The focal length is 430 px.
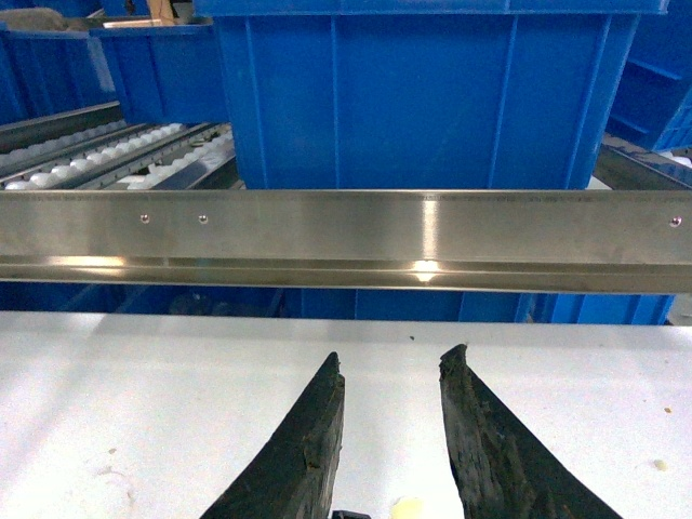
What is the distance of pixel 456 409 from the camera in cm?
8.7

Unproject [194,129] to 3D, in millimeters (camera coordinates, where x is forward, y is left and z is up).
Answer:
(844, 306, 269)

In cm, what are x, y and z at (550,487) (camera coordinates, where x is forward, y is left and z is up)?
(6.4, -2.9, -3.2)

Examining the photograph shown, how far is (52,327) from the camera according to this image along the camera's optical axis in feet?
1.661

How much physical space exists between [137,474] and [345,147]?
32.0 centimetres

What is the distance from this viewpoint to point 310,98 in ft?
1.156

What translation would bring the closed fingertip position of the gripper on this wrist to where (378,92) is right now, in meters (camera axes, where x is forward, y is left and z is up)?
(0.245, -0.011, 0.162)

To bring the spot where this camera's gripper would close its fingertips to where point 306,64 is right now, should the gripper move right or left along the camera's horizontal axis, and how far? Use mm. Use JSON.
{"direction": "left", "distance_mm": 45}

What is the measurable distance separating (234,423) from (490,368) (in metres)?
0.250

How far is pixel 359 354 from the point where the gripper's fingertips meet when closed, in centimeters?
35.7

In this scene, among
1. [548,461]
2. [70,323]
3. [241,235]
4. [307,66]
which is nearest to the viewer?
[548,461]

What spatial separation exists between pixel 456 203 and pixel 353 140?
10.1 centimetres

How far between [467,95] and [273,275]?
22.9 cm

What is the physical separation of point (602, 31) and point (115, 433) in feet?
1.668

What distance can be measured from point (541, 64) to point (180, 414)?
16.65 inches

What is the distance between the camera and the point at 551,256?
1.259 feet

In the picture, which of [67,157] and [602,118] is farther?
[67,157]

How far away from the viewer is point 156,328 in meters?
0.496

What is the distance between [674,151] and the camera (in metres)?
0.554

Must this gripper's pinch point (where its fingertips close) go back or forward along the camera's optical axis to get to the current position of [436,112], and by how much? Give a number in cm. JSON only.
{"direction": "forward", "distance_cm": 25.1}

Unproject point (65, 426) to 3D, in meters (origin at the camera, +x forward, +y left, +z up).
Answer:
(0.400, 0.262, -0.144)

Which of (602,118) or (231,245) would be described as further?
(231,245)

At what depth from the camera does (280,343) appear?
0.467 meters

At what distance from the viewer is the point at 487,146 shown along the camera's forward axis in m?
0.363

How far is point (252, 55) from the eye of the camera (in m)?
0.338

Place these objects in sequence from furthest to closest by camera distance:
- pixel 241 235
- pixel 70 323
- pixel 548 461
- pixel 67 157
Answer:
1. pixel 67 157
2. pixel 70 323
3. pixel 241 235
4. pixel 548 461
